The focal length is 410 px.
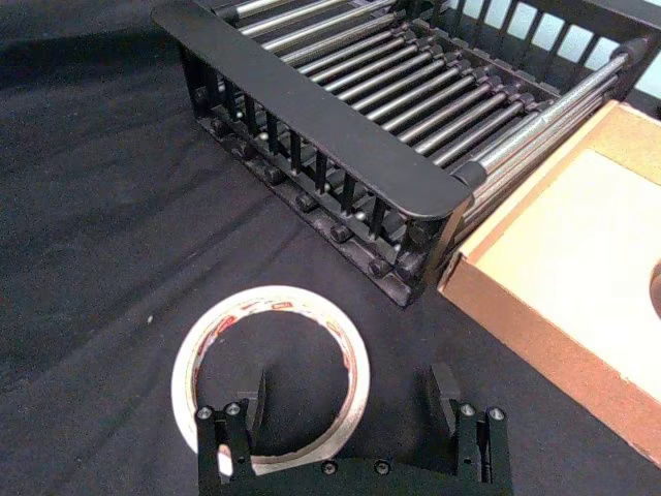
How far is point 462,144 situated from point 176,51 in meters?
0.28

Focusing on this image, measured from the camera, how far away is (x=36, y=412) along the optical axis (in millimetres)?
185

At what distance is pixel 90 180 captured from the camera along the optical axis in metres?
0.27

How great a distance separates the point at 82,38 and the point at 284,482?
0.44 m

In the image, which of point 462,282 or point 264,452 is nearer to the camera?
point 264,452

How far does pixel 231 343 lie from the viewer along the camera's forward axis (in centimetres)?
21.0

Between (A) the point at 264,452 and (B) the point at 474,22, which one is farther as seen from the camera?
(B) the point at 474,22

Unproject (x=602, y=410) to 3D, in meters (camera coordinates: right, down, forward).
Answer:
(0.128, 0.074, 0.191)

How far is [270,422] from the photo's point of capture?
189mm

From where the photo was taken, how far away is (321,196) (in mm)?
246

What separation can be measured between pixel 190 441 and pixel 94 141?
0.23 meters

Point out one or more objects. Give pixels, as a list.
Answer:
- white tape [271, 367]

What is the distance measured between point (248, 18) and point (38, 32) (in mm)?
245

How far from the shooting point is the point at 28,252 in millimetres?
237

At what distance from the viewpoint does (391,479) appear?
11.6 cm

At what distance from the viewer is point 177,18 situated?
0.770 ft

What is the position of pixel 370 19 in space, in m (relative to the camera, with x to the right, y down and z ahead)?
(0.033, -0.212, 0.364)

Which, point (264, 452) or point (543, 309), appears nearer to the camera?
point (264, 452)
